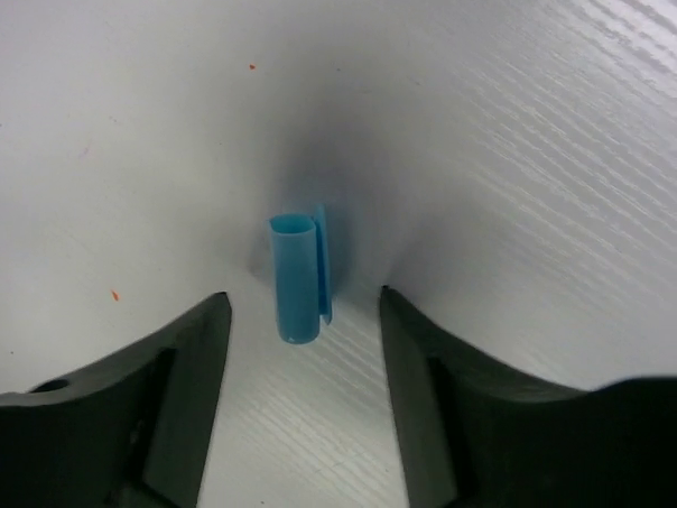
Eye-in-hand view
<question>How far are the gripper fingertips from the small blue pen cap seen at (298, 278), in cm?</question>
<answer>About 1.3 centimeters</answer>
